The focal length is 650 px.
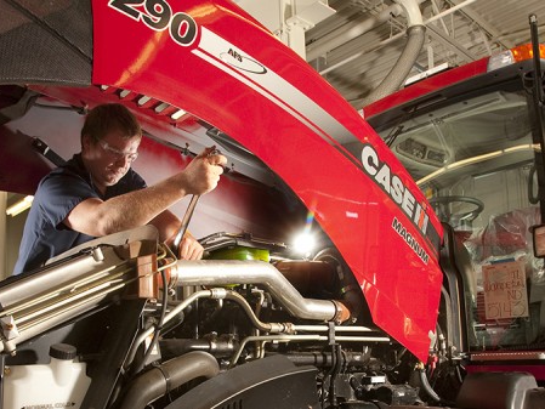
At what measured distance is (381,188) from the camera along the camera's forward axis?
2.31m

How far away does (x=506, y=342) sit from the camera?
2.97 meters

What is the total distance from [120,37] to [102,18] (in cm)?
6

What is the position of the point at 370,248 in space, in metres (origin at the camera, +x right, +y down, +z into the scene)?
(0.34, 0.15, 2.24)

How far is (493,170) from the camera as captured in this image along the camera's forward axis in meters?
3.21

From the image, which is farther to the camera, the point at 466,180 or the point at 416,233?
the point at 466,180

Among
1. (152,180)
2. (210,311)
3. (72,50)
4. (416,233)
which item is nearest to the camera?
(72,50)

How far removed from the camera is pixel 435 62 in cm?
884

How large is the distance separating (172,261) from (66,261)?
271 mm

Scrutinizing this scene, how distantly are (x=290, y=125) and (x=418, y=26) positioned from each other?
5300mm

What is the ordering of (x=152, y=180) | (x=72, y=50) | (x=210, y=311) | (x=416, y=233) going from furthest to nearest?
(x=416, y=233) > (x=210, y=311) > (x=152, y=180) > (x=72, y=50)

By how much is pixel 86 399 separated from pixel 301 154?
0.93m

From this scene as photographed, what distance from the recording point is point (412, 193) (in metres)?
2.52

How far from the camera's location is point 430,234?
266 centimetres

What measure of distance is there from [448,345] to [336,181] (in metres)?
1.23

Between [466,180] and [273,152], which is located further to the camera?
[466,180]

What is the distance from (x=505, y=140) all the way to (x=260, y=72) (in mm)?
1729

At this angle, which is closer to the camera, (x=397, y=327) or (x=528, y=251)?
(x=397, y=327)

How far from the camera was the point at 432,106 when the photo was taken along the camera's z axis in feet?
10.8

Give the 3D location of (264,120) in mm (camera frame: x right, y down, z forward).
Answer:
(-24, -238, 1858)

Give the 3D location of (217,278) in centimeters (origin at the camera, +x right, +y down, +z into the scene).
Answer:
(-15, 21, 181)

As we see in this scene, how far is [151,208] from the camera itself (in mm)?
1693

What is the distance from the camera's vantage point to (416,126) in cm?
340
